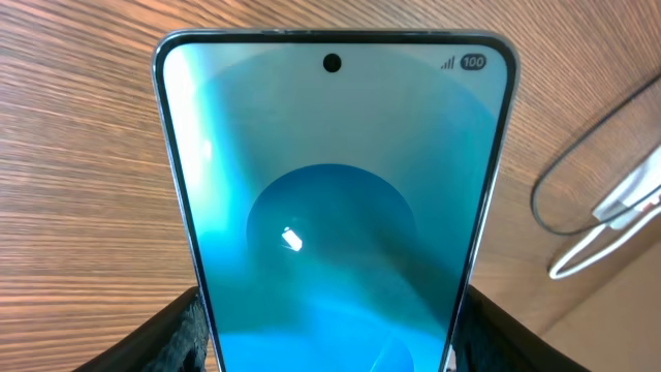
Q: Which of pixel (x=362, y=344) and pixel (x=112, y=279) is at the greater distance from the camera? Use a full sentence.
A: Between pixel (x=362, y=344) and pixel (x=112, y=279), the object deeper in the scene is pixel (x=112, y=279).
Q: Camera distance of pixel (x=329, y=276) in inches? Roughly is fine. Use a full sentence.
A: The camera is separated from pixel (x=329, y=276) by 3 in.
Q: Of pixel (x=503, y=324) and pixel (x=174, y=284), which one is farther from the camera? Use a full sentence.
A: Between pixel (x=174, y=284) and pixel (x=503, y=324), the greater distance from the camera belongs to pixel (x=174, y=284).
Q: From where this photo was taken, how far away is pixel (x=128, y=289) in inches? Roughly is fine. Use a full sentence.
A: In camera coordinates, pixel (x=128, y=289) has a depth of 7 in.
Q: So how far away from us is pixel (x=535, y=155) in this picture in inches? Roughly is fine. Use a full sentence.
A: The distance between the camera and pixel (x=535, y=155) comes out to 11 in.
